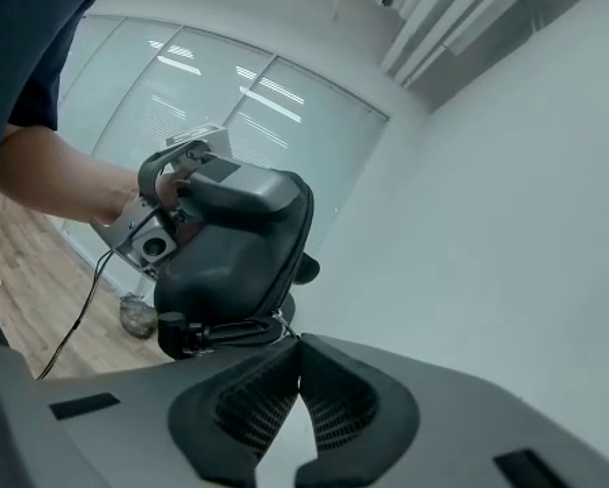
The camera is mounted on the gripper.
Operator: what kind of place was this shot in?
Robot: An indoor room with a wood-look floor, plain pale walls and large glass panels.
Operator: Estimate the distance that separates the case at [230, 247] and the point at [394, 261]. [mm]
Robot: 985 mm
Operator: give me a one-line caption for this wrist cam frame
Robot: A gripper's black ribbed fingers in front of a dark zippered case, with a person's arm holding a camera-fitted device beside it.
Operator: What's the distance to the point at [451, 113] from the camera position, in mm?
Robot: 1091 mm
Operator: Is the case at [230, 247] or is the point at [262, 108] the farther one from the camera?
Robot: The point at [262, 108]
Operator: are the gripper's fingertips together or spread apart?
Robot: together at the tips
